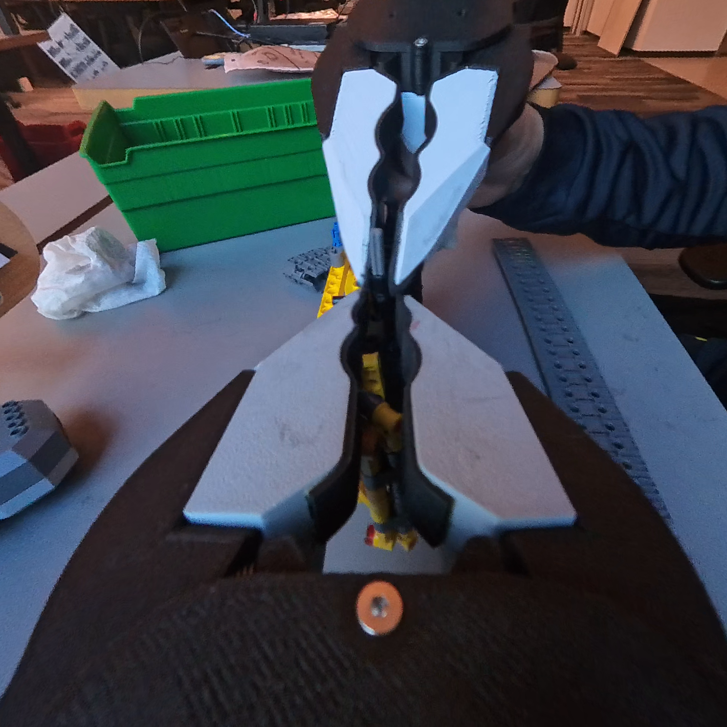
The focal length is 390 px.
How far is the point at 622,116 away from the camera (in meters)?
0.251

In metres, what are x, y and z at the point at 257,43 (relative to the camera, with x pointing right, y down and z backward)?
(-0.248, -0.763, -0.891)

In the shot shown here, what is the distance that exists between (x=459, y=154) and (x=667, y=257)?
1.872m

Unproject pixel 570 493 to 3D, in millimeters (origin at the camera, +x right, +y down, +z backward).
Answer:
(36, 22, -68)

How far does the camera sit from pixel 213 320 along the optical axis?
12.80 inches

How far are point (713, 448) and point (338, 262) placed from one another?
27.4 cm

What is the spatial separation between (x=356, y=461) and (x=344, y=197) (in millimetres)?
102

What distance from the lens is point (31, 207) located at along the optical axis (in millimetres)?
497

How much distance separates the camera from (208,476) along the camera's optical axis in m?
0.074

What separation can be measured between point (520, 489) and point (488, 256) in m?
0.338

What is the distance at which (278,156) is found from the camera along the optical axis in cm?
36.9

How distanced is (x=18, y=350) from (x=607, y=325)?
0.450 m

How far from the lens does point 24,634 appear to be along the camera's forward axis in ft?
0.611

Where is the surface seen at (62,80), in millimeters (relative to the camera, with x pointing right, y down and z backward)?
(-3162, -3013, -4116)

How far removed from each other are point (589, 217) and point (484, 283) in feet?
0.312

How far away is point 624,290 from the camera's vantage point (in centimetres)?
32.1

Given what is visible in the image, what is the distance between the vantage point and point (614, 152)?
24.7cm

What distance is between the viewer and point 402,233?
130 millimetres
